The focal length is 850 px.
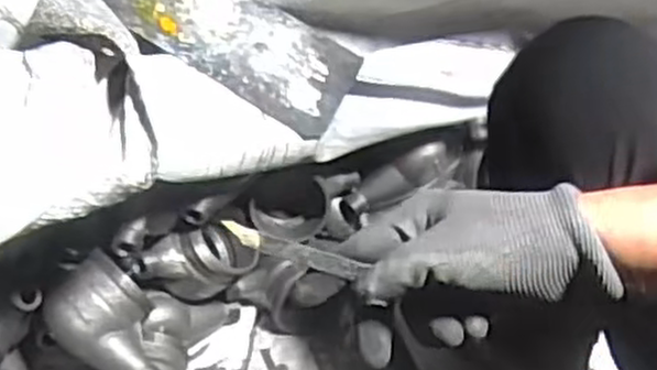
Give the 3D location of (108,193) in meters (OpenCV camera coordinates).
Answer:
(-0.141, 0.005, 0.532)

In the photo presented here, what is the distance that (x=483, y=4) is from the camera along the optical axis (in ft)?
2.269

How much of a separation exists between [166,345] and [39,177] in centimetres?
28.8

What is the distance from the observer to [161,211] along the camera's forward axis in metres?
0.733

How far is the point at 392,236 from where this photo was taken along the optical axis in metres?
0.439

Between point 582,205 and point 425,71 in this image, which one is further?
point 425,71

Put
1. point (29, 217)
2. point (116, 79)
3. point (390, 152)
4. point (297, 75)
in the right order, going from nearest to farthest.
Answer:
1. point (29, 217)
2. point (116, 79)
3. point (297, 75)
4. point (390, 152)

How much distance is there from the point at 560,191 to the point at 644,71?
0.239 m

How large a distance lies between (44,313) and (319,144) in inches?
10.73

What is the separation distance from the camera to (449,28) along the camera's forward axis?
0.727 metres

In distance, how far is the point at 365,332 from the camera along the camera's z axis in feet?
1.477

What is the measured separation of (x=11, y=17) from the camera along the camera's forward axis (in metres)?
0.734

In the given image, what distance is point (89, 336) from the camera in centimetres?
69.3

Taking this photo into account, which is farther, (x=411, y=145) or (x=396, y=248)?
(x=411, y=145)

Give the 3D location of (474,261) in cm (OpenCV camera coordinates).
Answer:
(6.7, 3.5, 40.5)

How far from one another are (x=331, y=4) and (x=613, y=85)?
24.3 cm

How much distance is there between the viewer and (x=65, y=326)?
0.690 meters

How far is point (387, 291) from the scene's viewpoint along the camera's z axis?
1.403 feet

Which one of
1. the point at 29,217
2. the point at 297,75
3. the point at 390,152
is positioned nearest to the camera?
the point at 29,217

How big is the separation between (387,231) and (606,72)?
0.846 feet

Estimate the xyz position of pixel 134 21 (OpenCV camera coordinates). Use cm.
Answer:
(-15.8, -13.4, 67.8)

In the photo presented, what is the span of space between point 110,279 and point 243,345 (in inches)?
6.69

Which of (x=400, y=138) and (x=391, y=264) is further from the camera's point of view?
(x=400, y=138)
